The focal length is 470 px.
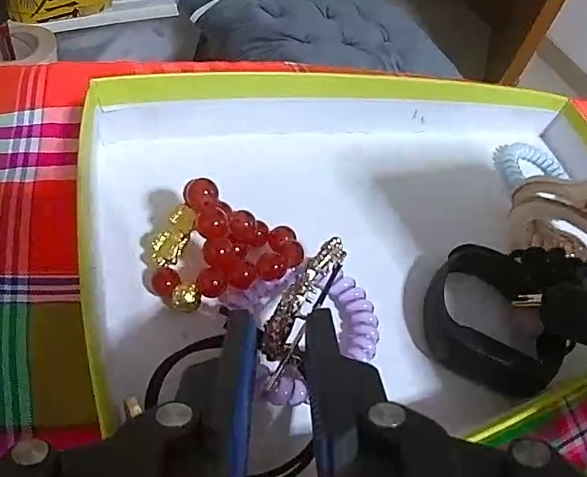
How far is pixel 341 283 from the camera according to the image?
0.167 m

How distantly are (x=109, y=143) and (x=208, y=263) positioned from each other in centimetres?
7.6

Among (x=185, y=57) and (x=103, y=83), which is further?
(x=185, y=57)

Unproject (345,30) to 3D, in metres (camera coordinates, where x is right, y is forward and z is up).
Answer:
(0.086, 0.706, 0.333)

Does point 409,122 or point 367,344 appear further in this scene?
point 409,122

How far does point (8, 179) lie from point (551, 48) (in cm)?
206.5

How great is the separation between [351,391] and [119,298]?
0.088 m

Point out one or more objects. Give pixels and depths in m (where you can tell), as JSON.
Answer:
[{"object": "lilac coil hair tie", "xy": [356, 317]}, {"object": "white tray", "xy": [329, 155], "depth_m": 0.213}, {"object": "red bead bracelet", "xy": [233, 251]}, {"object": "thin black elastic", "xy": [183, 355]}, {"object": "hair clip", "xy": [300, 295], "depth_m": 0.130}]

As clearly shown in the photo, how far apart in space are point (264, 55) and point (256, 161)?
0.491m

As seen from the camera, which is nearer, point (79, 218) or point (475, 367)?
point (79, 218)

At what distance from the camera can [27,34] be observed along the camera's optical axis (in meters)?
0.603

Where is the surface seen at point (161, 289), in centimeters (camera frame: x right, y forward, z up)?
(-4.2, 14.9, -1.7)

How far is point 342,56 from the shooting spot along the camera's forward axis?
2.121 ft

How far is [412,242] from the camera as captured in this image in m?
0.196

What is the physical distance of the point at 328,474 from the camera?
0.074m

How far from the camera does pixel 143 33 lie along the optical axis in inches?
31.14

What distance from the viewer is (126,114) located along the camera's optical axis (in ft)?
0.580

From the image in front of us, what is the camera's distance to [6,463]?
63 mm
